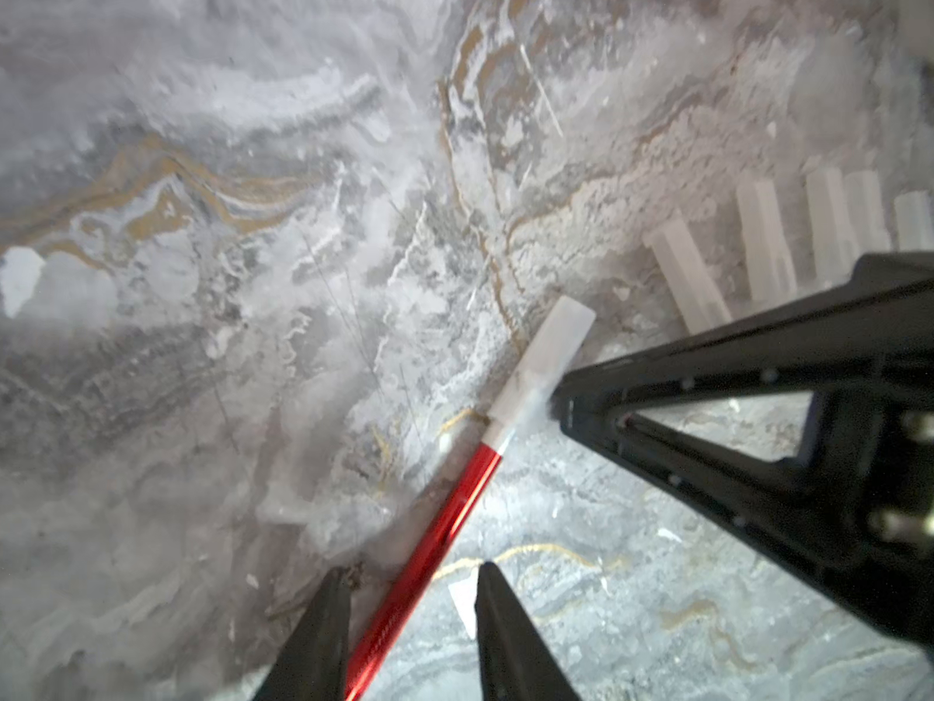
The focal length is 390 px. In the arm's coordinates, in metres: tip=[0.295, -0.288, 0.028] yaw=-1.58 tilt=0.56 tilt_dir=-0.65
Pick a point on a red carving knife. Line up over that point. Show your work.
Red carving knife: pixel (432, 533)
Where the gripper would land: (396, 553)
Gap right in the image ≈ 0.010 m
Gap up in the image ≈ 0.004 m
Image right, in the arm's axes = (cos(yaw), sin(yaw)) = (cos(-1.58), sin(-1.58)) = (-0.009, -1.000)
Image up, in the arm's axes = (-sin(yaw), cos(yaw)) = (1.000, -0.009)
Move = gap right × image right + gap up × image up = 0.010 × (-0.009, -1.000) + 0.004 × (1.000, -0.009) = (0.004, -0.010) m
New position = tip + move = (0.295, -0.288) + (0.004, -0.010) = (0.299, -0.298) m
Distance to move = √(0.004² + (-0.010)²) = 0.011 m
Lined up to begin with (within 0.02 m)? 0.011 < 0.02, so yes
